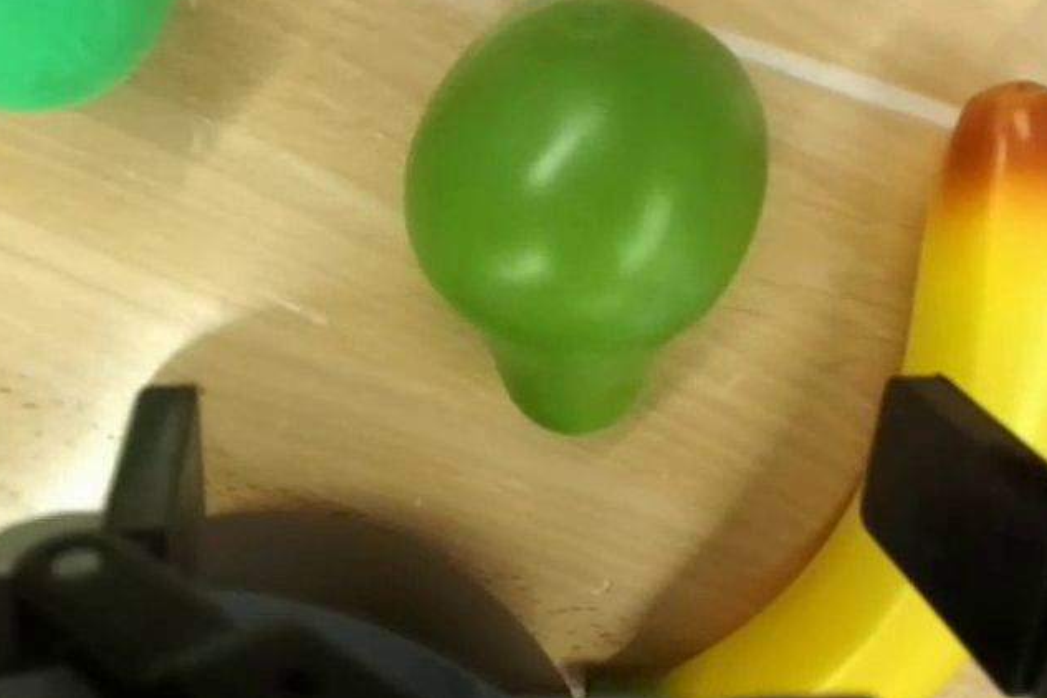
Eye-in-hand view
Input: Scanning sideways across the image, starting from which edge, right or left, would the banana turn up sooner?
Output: right
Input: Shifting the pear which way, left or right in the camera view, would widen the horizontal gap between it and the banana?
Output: left
